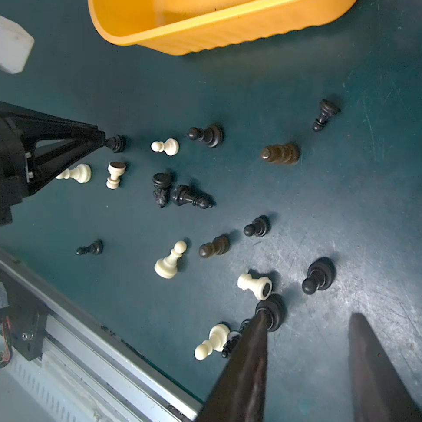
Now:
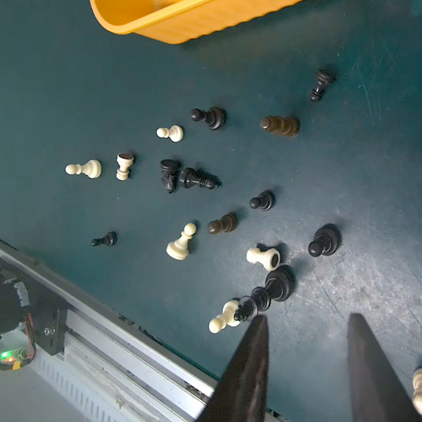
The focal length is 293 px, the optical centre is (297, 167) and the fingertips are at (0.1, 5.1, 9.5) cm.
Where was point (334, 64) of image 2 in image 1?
[339, 95]
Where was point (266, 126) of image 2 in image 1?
[266, 156]
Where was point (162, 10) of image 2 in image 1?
[165, 26]
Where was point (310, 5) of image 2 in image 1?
[318, 31]
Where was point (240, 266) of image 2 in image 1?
[230, 290]
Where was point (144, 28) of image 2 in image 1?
[145, 41]
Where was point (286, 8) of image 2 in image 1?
[293, 32]
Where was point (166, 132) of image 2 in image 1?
[161, 145]
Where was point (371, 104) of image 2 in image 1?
[375, 140]
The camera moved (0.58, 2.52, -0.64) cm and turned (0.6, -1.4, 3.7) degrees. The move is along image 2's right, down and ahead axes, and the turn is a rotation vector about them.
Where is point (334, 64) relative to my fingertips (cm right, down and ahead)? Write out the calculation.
Same point in image 1: (339, 95)
Lens distortion: small, but non-square pixels can throw off triangulation
Estimated depth ≈ 24.4 cm
Right of the camera ≈ 3.0 cm
Down from the camera ≈ -8.0 cm
From the fingertips = (right, down, depth) - fingertips = (3.0, -8.0, 24.4) - (0.1, 5.1, 9.5) = (2.9, -13.1, 14.9) cm
Is that point where the fingertips would close? no
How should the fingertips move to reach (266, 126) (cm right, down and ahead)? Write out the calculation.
Same point in image 1: (266, 156)
Lens distortion: small, but non-square pixels can throw off triangulation
Estimated depth ≈ 22.2 cm
Right of the camera ≈ -2.4 cm
Down from the camera ≈ -2.9 cm
From the fingertips = (right, down, depth) - fingertips = (-2.4, -2.9, 22.2) - (0.1, 5.1, 9.5) = (-2.5, -8.0, 12.7) cm
Is that point where the fingertips would close? no
